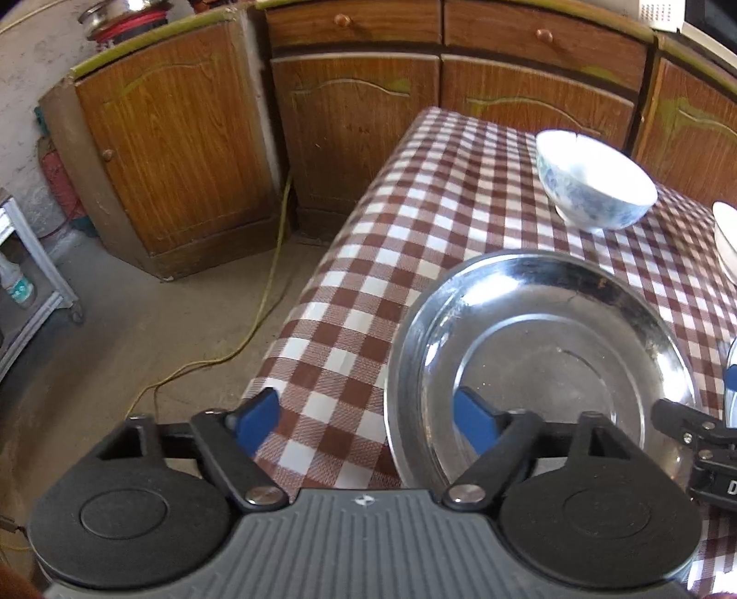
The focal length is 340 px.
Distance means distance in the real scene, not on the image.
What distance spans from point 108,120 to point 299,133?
46.5 centimetres

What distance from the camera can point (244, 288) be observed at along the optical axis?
2.857ft

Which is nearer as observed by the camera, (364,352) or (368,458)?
(368,458)

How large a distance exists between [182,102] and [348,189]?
0.454 m

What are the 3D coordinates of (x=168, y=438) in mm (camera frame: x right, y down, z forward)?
(-57, 36, 83)

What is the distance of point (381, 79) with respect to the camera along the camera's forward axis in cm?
55.2

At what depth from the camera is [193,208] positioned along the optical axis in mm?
773

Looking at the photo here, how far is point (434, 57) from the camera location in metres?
0.484

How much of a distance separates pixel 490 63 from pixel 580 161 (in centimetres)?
32.6

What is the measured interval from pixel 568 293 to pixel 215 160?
0.791 meters

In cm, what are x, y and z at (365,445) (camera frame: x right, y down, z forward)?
(-0.1, 6.8, 16.9)

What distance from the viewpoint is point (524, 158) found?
14.62 inches

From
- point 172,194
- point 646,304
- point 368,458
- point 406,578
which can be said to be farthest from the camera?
point 172,194

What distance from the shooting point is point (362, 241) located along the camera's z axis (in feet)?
0.863

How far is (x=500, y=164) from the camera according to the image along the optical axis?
0.354 m

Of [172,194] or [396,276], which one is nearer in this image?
[396,276]

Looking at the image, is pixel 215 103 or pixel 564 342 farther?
pixel 215 103

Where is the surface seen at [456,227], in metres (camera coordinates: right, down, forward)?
(0.076, -0.073, 0.278)

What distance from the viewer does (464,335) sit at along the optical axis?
0.199 m

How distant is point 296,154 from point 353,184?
0.539 ft

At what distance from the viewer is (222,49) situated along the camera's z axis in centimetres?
51.9

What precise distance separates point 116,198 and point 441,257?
84.4 centimetres

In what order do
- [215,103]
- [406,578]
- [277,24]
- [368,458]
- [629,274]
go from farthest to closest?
1. [215,103]
2. [277,24]
3. [629,274]
4. [368,458]
5. [406,578]
